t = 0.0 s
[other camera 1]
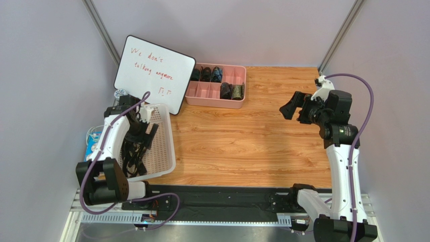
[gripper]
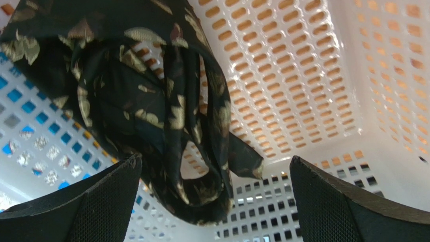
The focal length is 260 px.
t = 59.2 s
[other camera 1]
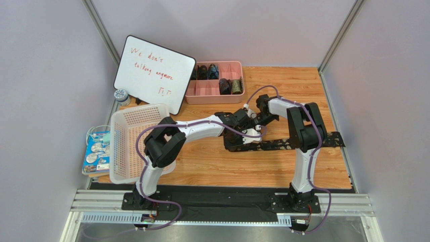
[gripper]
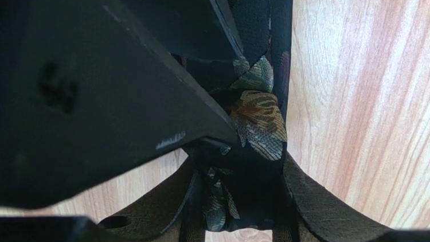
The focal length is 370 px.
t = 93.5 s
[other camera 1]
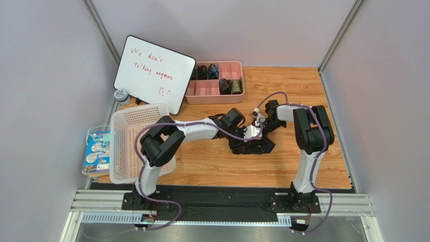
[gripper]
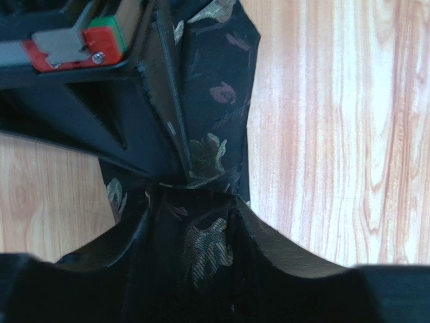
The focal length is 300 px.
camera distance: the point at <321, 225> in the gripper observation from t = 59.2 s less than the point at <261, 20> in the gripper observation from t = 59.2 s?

yes

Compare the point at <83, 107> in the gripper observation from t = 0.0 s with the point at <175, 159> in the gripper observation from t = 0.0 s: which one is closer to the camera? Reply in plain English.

Looks like the point at <83, 107> in the gripper observation from t = 0.0 s.

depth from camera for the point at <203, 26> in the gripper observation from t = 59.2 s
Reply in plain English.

Estimated at 9.5 cm.

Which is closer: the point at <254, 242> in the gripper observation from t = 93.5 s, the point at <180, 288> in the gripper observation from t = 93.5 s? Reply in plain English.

The point at <254, 242> in the gripper observation from t = 93.5 s.

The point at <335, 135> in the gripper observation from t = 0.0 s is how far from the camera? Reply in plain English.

It's about 24.8 cm away.

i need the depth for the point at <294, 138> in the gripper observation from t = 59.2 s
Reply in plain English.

Maybe 15.3 cm.

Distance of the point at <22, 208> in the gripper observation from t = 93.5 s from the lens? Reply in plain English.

About 14.8 cm from the camera.

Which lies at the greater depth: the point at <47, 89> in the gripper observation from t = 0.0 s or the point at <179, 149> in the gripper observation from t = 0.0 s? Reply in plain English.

Looks like the point at <179, 149> in the gripper observation from t = 0.0 s.

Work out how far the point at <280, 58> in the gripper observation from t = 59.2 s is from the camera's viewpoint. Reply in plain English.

Its depth is about 13.0 cm.

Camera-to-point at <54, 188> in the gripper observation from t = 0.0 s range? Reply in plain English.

Estimated at 17.4 cm.

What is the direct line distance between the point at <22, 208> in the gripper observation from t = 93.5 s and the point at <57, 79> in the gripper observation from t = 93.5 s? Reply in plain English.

11.1 cm or so.

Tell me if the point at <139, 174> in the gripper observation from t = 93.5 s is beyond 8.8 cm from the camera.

yes

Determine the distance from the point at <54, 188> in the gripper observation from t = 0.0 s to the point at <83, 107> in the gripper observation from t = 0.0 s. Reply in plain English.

6.0 cm or so.

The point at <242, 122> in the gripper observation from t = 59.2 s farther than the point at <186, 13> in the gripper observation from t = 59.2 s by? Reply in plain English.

The point at <242, 122> in the gripper observation from t = 59.2 s is 3.3 cm farther back.

